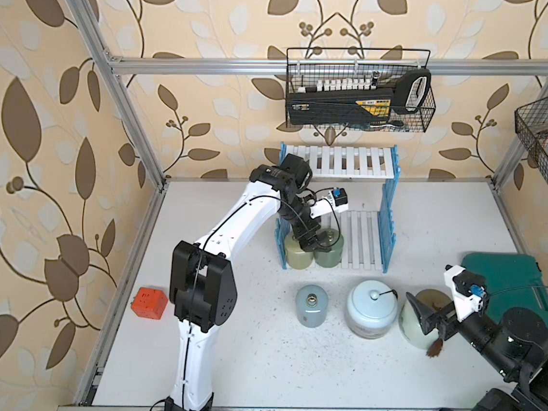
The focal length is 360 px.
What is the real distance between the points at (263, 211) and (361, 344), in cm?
45.6
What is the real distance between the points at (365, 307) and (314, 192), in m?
0.291
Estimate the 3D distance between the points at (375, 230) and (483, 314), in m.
0.493
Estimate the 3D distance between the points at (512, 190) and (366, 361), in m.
0.784
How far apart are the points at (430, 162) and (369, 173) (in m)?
0.436
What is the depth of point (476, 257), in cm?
98.8
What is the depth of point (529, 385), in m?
0.529
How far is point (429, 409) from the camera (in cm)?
78.7
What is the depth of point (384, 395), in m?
0.808
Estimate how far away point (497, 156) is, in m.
1.183
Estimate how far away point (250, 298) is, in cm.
95.8
